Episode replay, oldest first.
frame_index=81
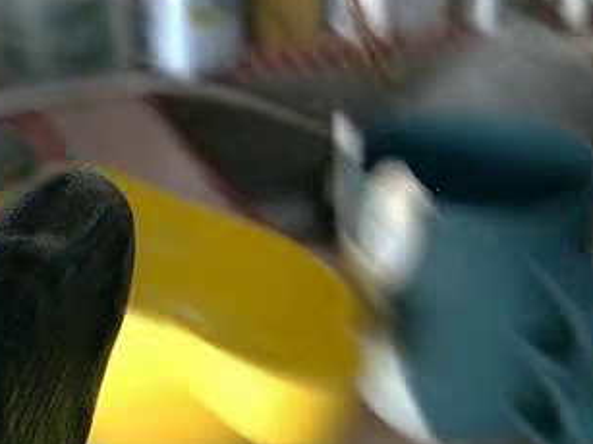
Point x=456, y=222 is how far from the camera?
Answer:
22.3 cm.
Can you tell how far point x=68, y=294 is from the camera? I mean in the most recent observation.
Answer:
7.9 cm.
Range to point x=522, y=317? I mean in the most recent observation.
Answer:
22.7 cm.
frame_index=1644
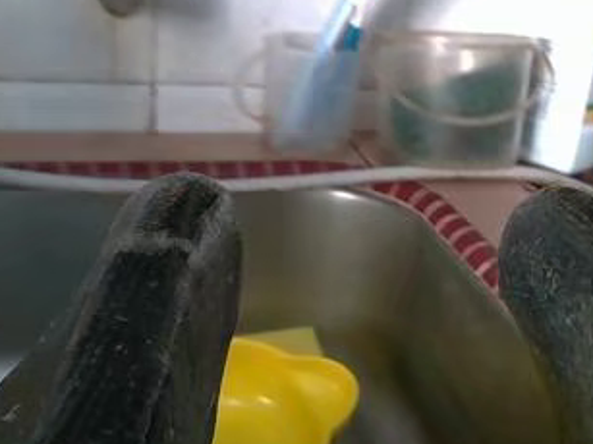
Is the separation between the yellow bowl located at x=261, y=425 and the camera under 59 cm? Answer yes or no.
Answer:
Yes.
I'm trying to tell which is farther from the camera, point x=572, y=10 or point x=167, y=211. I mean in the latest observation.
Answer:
Point x=572, y=10.
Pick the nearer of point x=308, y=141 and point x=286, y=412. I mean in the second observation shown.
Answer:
Point x=286, y=412.
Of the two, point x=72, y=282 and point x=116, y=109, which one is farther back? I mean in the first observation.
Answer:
Point x=116, y=109.
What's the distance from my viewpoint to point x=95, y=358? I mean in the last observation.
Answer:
6.4 cm.
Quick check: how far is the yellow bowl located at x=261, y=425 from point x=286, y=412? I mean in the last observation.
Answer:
1.6 cm.
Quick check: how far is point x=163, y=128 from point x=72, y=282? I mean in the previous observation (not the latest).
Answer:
49.0 cm.
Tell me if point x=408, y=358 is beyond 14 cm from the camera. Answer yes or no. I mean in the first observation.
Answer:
Yes.
